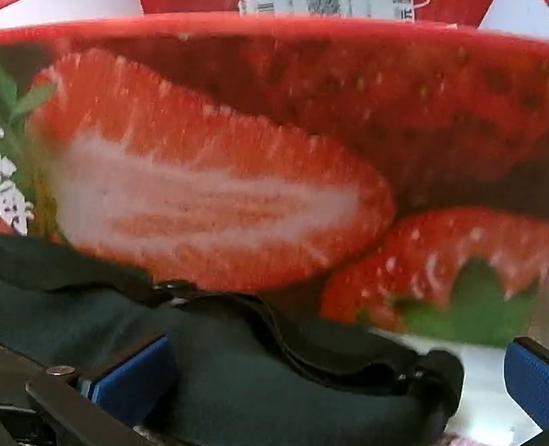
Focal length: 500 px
The image puts the spot at pixel [273, 147] at a depth of 16.4 cm.
As far as I can tell, the spot at pixel [7, 407] is 7.6 cm from the camera.
Taking the spot at pixel [44, 405] as the reference, the spot at pixel [124, 202] is farther away by 12.9 cm.
Ranking the spot at pixel [333, 1] and the spot at pixel [308, 66] by depth, the farther comes out as the spot at pixel [333, 1].
The spot at pixel [44, 405] and the spot at pixel [333, 1] sit about 33.0 cm from each other.
The spot at pixel [322, 60] lies at roughly 14.0 cm from the camera.
